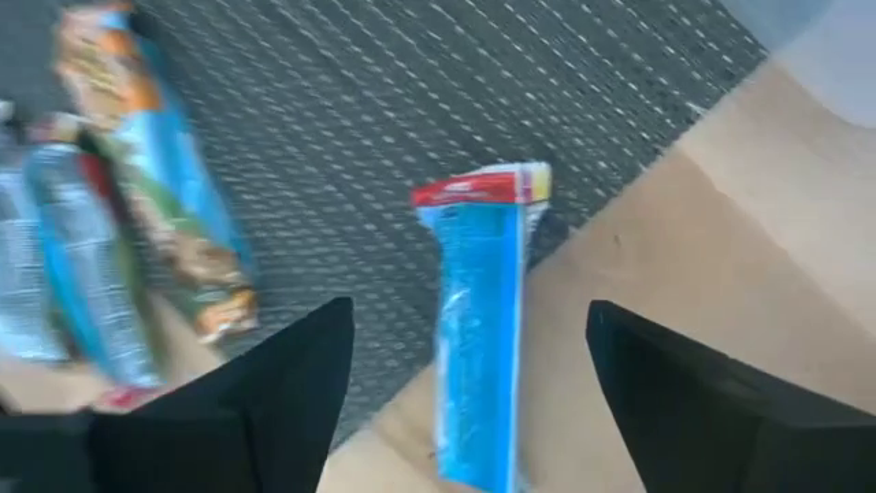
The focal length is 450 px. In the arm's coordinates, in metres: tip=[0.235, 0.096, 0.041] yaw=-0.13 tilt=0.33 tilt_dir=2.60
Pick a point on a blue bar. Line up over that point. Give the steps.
Blue bar: pixel (479, 329)
Spot straight below the gripper: (480, 321)
Gap right in the image ≈ 0.000 m
Gap up in the image ≈ -0.002 m
Image right, in the arm's axes = (cos(yaw), sin(yaw)) = (cos(-0.13), sin(-0.13)) = (0.992, -0.130)
Image up, in the arm's axes = (-sin(yaw), cos(yaw)) = (0.130, 0.992)
Move = gap right × image right + gap up × image up = 0.000 × (0.992, -0.130) + (-0.002) × (0.130, 0.992) = (0.000, -0.002) m
Target = tip + move = (0.235, 0.096) + (0.000, -0.002) = (0.235, 0.094) m
Distance to move = √(0.000² + (-0.002)²) = 0.002 m
Lined up before moving (within 0.02 m)? 0.002 < 0.02, so yes
